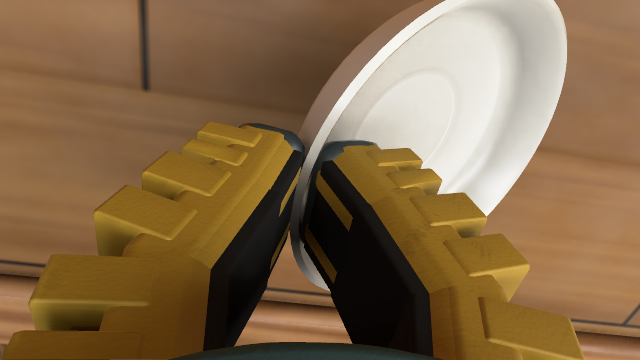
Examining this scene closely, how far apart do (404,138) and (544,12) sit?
0.181 feet

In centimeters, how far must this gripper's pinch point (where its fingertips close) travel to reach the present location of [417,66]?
5.7

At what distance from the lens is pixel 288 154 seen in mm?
109

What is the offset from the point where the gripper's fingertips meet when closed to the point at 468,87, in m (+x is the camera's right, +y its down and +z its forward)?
(0.055, -0.038, 0.043)

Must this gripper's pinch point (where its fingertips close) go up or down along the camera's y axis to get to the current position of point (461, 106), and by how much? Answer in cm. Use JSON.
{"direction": "up", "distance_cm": 3.3}

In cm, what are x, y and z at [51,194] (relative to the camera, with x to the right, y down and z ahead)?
(-14.8, 0.8, 25.9)

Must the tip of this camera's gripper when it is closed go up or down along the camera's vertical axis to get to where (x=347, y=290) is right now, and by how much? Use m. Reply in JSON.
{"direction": "down", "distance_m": 0.018}

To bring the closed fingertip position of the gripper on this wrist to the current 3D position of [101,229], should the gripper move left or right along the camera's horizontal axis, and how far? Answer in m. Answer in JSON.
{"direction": "left", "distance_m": 0.033}

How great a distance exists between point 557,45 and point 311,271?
0.339ft

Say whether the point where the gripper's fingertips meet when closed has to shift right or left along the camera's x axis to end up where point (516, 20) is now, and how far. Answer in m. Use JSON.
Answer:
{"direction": "right", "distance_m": 0.062}

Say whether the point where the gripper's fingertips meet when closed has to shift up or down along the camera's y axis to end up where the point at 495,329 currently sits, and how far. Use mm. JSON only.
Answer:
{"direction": "down", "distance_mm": 17}

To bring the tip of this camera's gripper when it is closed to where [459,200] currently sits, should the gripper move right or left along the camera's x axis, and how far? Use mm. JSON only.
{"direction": "right", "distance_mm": 34}

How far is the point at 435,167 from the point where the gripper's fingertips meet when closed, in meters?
0.079

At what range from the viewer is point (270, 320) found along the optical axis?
306mm

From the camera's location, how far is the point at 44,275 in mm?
66

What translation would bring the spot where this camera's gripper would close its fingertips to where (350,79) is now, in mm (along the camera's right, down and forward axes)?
(11, -30, -11)

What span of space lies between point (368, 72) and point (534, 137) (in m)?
0.098

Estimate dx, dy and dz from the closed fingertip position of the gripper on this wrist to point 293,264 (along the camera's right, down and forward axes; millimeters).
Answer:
(-13, 47, 178)

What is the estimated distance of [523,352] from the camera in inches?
2.83

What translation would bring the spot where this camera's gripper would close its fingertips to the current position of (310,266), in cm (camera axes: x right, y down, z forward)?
(0.1, 1.9, 2.1)
